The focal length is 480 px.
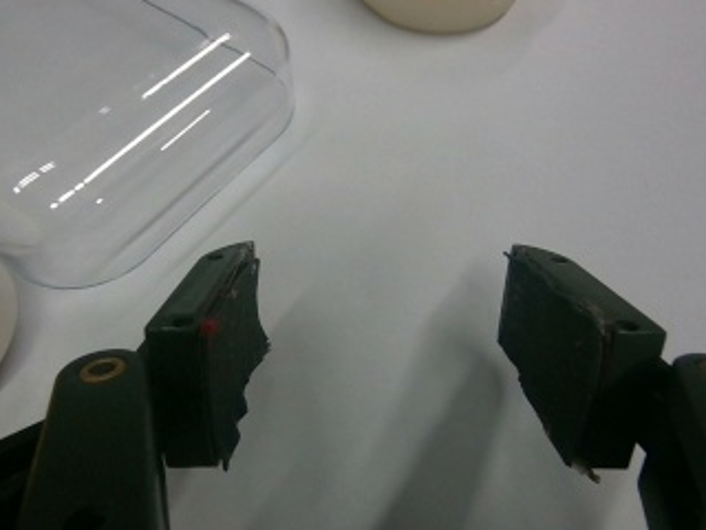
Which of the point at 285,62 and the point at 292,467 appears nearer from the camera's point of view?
the point at 292,467

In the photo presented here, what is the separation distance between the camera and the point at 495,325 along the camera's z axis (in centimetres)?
11.9

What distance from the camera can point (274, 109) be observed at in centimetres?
14.9

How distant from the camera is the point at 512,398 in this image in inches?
4.33

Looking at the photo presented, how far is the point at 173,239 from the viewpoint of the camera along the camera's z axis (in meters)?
0.126

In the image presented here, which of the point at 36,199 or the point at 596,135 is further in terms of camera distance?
the point at 596,135

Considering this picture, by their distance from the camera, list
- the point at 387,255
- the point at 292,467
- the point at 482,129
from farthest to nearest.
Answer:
1. the point at 482,129
2. the point at 387,255
3. the point at 292,467

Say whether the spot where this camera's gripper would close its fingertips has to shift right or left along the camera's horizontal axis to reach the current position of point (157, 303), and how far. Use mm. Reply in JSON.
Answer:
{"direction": "left", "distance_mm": 54}

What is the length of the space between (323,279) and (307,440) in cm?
3.9

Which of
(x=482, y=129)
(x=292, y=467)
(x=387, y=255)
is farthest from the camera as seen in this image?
(x=482, y=129)

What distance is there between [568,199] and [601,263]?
21mm

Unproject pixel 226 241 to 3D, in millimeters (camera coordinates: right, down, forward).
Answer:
(-34, -6, 126)

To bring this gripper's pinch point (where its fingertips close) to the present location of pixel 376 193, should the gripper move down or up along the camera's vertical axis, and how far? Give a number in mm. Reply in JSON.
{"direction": "up", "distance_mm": 28}

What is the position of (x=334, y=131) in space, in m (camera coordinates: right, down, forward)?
(-0.006, -0.041, 0.146)

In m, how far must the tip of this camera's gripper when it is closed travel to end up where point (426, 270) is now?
0.018

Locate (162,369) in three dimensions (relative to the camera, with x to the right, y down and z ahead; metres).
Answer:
(-0.027, 0.015, 0.068)

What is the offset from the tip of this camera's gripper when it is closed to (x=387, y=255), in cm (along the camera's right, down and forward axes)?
(0.3, -1.0, 1.3)

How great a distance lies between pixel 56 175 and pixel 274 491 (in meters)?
0.105

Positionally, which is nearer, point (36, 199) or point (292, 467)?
point (292, 467)

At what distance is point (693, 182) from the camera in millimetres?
143

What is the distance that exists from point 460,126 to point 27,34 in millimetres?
150

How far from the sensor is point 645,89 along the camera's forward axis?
0.161 m

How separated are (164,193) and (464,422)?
0.322 ft

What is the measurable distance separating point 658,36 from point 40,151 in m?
0.211

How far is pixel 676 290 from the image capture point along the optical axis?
125 mm

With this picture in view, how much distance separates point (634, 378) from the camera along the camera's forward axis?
68 mm

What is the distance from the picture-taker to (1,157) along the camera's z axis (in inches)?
5.31
